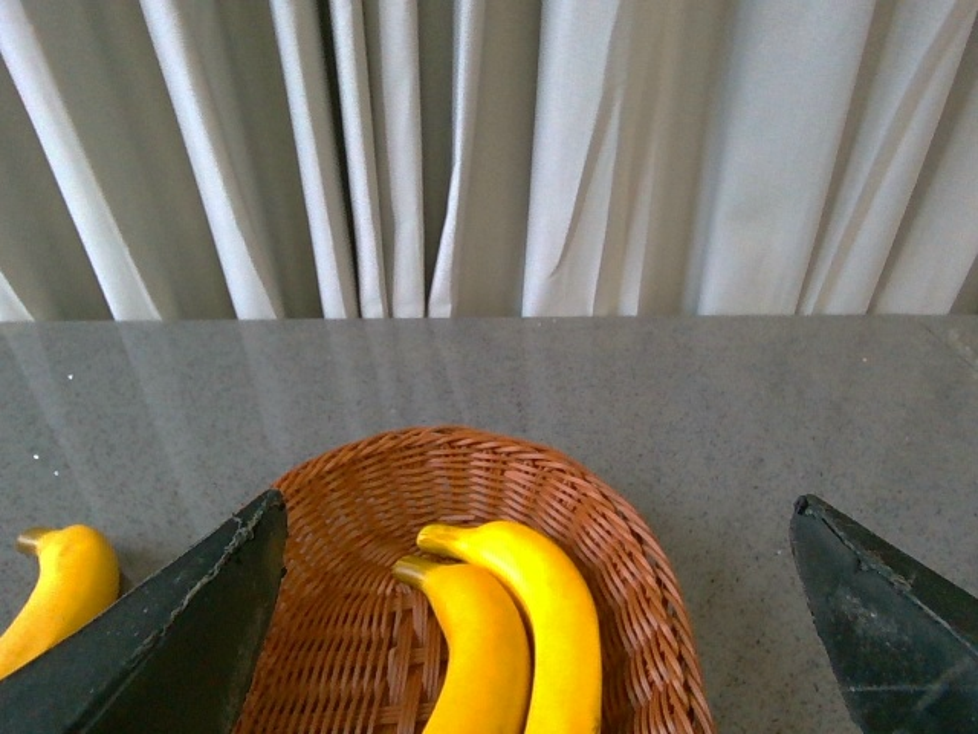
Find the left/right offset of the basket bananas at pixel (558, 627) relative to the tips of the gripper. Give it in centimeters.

2.4 centimeters right

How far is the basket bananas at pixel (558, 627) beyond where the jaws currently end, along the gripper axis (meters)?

0.109 meters

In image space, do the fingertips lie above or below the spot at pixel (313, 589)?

above

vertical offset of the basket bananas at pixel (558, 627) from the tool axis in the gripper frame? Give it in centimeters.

17.3 centimeters down

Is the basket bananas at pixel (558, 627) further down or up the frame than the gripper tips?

down

